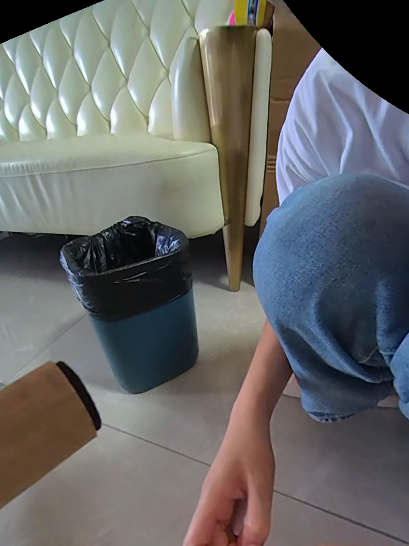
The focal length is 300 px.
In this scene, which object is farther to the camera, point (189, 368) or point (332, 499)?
point (189, 368)

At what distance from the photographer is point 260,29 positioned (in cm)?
56.9

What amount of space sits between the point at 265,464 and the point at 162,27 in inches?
49.29

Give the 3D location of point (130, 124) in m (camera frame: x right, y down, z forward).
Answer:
(-0.281, -0.566, 1.148)

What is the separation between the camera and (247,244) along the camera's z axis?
0.80 m

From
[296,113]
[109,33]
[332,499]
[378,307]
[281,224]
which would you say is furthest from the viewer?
[109,33]

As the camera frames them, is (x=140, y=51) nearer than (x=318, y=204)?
No

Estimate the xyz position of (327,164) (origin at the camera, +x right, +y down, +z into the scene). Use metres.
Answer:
(0.114, -0.100, 0.279)

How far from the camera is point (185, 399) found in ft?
1.93

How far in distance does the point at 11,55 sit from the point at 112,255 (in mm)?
1147

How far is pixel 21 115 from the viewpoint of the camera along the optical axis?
124.5 centimetres

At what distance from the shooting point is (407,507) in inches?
15.32

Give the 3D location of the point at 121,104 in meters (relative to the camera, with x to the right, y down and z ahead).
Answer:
(-0.317, -0.639, 1.147)

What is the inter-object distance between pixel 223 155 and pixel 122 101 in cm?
70.0

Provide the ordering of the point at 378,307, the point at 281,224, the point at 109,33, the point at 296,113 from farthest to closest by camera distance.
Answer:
the point at 109,33, the point at 296,113, the point at 281,224, the point at 378,307

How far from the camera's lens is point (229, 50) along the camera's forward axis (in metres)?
0.58

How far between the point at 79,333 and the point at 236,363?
1.414 feet

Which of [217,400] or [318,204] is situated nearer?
[318,204]

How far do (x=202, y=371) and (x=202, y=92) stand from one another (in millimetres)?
593

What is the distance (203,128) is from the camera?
0.67 meters

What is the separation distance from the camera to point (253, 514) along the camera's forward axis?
8.78 inches

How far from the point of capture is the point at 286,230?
8.56 inches

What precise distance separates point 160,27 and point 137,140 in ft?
1.18
